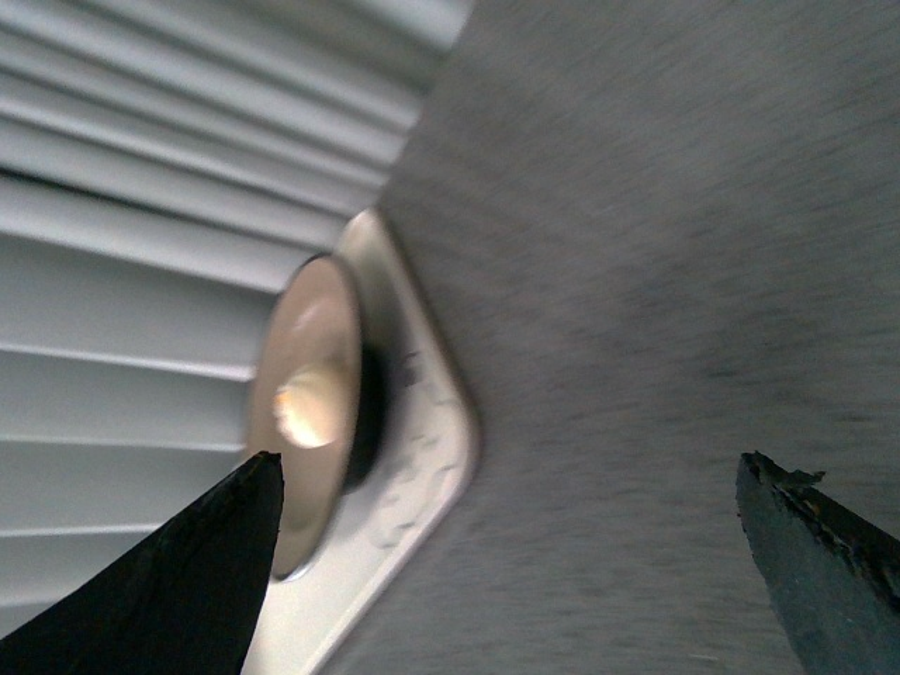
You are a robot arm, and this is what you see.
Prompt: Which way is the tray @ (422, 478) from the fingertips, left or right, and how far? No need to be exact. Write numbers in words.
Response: Twenty-four millimetres to the left

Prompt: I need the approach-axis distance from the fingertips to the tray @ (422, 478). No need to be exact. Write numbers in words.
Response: One hundred sixty-one millimetres

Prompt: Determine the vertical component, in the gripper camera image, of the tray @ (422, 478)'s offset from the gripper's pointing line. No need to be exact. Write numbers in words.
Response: One hundred fifty-six millimetres down

